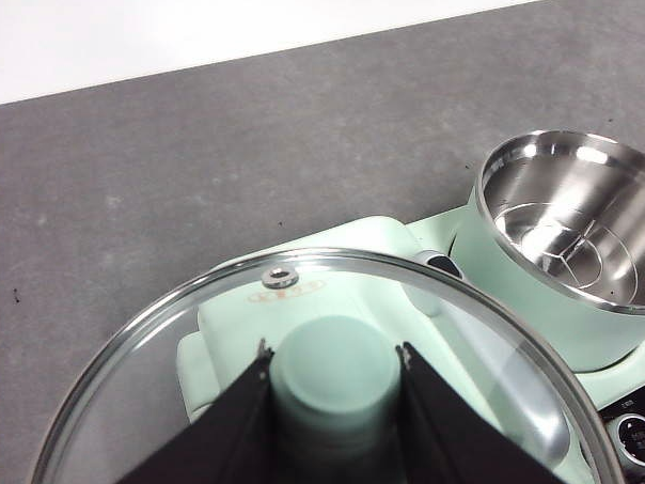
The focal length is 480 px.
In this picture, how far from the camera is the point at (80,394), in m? 0.151
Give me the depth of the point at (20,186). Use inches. 19.2
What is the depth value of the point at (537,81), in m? 0.655
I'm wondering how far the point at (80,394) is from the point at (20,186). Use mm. 416
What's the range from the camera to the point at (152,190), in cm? 49.4
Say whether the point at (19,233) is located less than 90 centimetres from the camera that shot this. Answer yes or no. Yes
